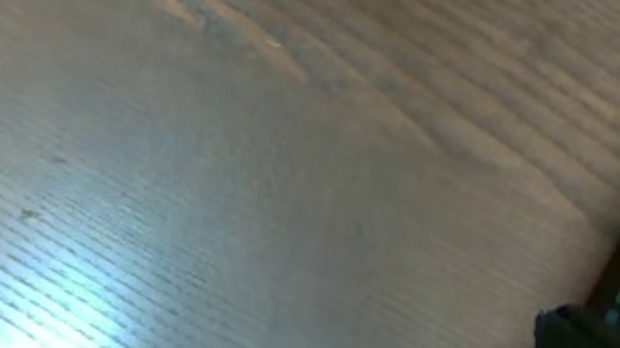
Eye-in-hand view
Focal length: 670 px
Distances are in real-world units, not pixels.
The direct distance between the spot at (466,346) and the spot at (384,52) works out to 15 cm.
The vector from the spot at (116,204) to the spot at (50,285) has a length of 5 cm.
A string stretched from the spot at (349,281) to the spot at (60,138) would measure 16 cm.
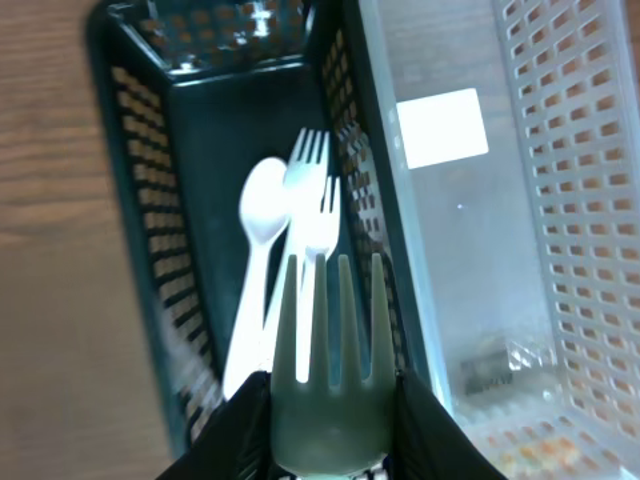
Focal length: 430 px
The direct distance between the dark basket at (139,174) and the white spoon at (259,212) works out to 8 cm.
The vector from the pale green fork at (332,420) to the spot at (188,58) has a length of 23 cm.
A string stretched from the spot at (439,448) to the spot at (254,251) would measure 23 cm.
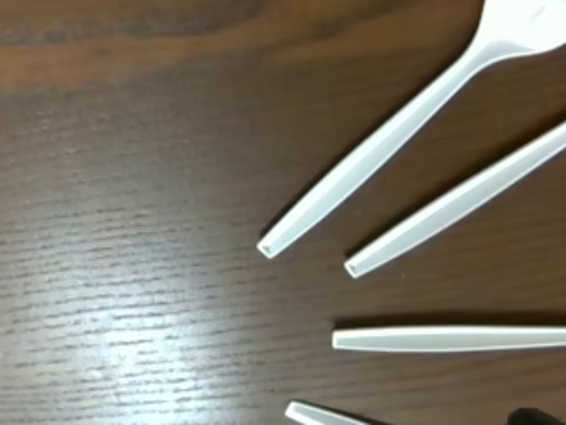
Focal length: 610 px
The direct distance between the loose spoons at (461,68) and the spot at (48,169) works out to 15 cm.
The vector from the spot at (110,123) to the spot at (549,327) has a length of 19 cm.
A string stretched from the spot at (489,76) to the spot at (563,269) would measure 8 cm.
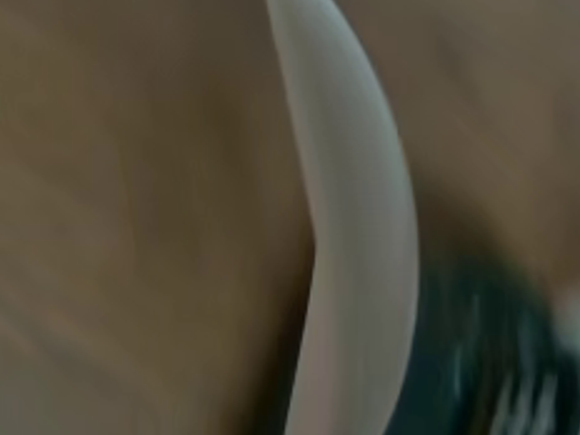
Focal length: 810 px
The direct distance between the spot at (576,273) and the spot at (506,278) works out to 5 cm.
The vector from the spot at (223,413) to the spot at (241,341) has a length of 4 cm.
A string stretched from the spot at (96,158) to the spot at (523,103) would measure 25 cm.
